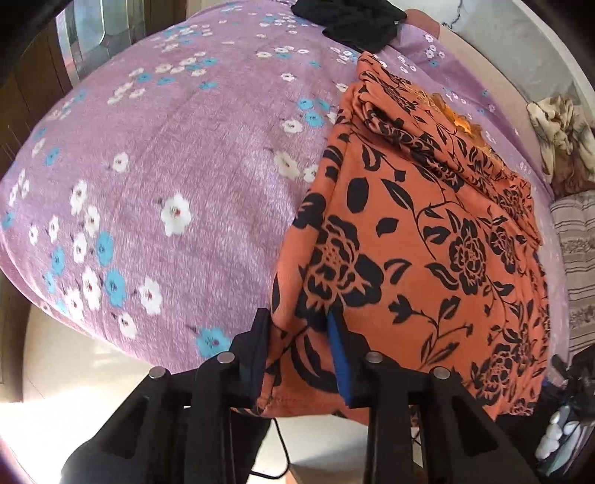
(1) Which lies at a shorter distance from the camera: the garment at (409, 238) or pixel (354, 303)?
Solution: pixel (354, 303)
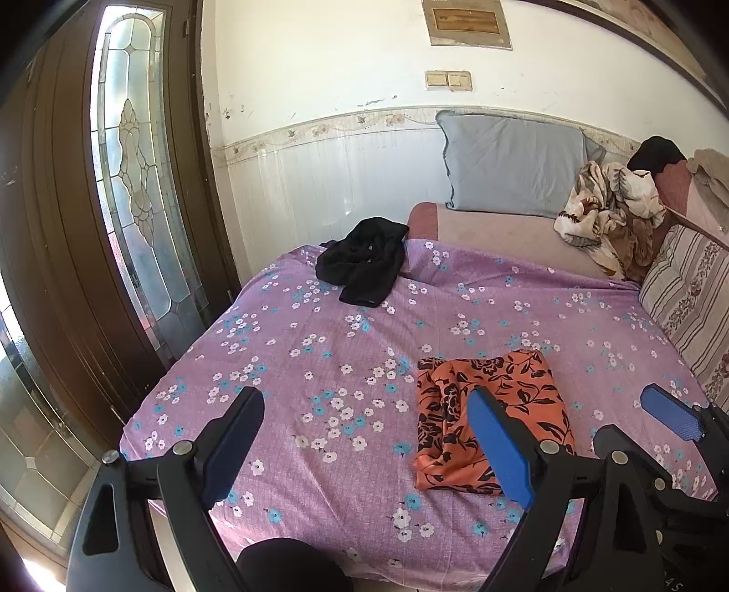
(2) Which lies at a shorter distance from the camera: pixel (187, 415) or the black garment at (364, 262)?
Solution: pixel (187, 415)
